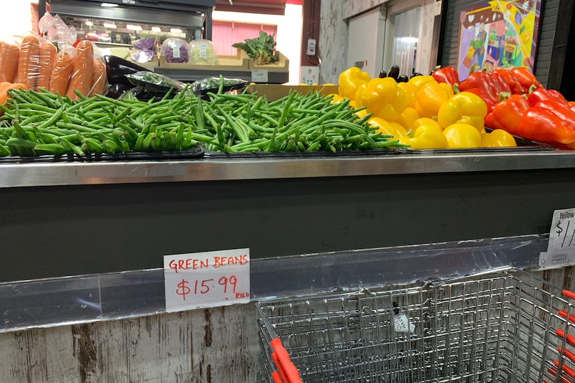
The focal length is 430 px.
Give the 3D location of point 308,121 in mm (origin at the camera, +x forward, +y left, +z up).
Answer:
(1261, -62, 207)

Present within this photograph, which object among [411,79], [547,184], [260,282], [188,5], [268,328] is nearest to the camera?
[268,328]

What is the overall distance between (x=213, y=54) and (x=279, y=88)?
2111 mm

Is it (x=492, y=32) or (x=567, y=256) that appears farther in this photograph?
(x=492, y=32)

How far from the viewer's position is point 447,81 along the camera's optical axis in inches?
79.0

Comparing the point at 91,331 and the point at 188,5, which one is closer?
the point at 91,331

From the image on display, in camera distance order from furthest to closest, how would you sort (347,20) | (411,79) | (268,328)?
(347,20) → (411,79) → (268,328)

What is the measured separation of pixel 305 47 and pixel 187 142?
5548 millimetres

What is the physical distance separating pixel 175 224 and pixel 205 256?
104 mm

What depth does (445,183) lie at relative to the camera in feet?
3.90

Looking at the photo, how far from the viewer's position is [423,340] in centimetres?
119

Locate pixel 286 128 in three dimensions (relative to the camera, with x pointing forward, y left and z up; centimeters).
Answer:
(115, 0, 17)

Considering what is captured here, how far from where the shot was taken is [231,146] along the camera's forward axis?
1.09 meters

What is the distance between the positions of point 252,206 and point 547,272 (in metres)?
1.05

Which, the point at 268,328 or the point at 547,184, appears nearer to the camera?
the point at 268,328

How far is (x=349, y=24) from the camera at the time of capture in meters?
6.05

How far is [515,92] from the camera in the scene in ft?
6.58

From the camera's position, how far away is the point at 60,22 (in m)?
1.96

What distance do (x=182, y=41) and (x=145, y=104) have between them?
3038 mm

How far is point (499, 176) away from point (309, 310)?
68cm

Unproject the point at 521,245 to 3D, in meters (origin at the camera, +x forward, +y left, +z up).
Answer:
(1.32, -0.72, -0.17)

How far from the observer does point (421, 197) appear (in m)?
1.17

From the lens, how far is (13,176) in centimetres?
84
